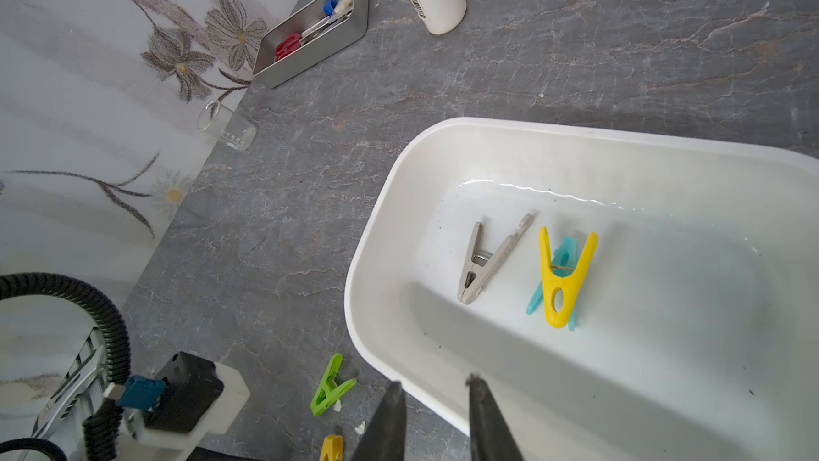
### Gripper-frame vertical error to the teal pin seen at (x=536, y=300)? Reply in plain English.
For the arm to point straight at the teal pin seen at (x=536, y=300), its up/down shift in the gripper frame is 0.049 meters down.

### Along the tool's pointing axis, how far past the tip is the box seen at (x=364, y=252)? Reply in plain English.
In the pointing direction, the distance still to close between the jaws and the box seen at (x=364, y=252) is 0.126 meters.

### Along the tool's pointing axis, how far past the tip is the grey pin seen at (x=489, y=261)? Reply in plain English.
In the pointing direction, the distance still to close between the jaws and the grey pin seen at (x=489, y=261) is 0.128 meters.

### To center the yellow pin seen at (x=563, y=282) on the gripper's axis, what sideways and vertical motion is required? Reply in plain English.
The in-plane displacement from the gripper axis to the yellow pin seen at (x=563, y=282) amounts to 0.078 meters to the right and 0.024 meters down.

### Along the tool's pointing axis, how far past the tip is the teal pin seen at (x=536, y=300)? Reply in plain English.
In the pointing direction, the distance still to close between the jaws and the teal pin seen at (x=536, y=300) is 0.105 meters.

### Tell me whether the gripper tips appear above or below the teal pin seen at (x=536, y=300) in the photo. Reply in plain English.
In the photo, the gripper tips are below the teal pin seen at (x=536, y=300).

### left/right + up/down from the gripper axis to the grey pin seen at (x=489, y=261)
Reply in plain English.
The alignment correction needed for the grey pin seen at (x=489, y=261) in the gripper's own frame is 0.041 meters to the right and 0.035 meters down.

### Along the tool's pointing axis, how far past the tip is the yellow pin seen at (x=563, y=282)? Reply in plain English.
In the pointing direction, the distance still to close between the jaws and the yellow pin seen at (x=563, y=282) is 0.090 meters.

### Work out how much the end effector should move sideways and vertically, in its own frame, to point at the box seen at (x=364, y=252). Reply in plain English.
In the gripper frame, pointing the fingers straight at the box seen at (x=364, y=252) calls for a shift of 0.048 meters to the left and 0.027 meters down.

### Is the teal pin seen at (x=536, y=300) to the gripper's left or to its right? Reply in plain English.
With the gripper as reference, the teal pin seen at (x=536, y=300) sits to the right.

